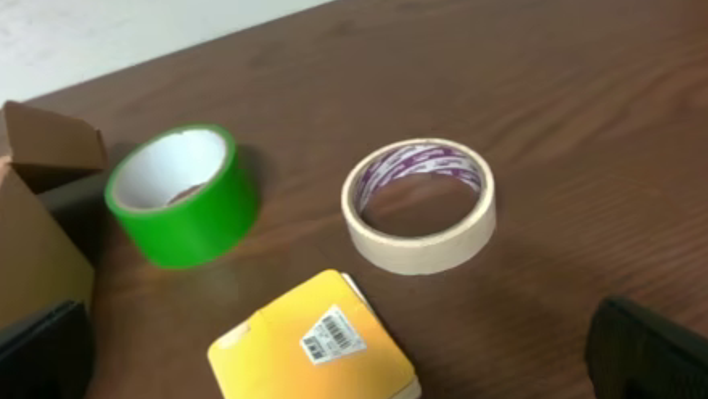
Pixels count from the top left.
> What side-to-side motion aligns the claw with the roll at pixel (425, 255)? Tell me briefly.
It comes to 4.6 centimetres to the right.
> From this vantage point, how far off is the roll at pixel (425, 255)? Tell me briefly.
Around 27.7 centimetres.
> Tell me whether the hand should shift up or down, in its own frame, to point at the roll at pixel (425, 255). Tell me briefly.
It's down in the gripper's frame.
